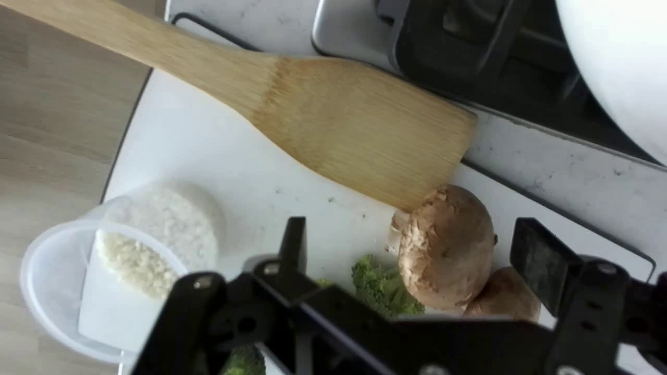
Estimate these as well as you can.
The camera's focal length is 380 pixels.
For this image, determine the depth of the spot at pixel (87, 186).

125.5 cm

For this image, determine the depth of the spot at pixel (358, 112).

17.9 cm

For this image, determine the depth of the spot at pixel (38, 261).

14.9 cm

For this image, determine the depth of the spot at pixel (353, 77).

17.4 cm

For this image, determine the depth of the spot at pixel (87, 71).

112.3 cm

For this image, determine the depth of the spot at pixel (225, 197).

20.5 cm

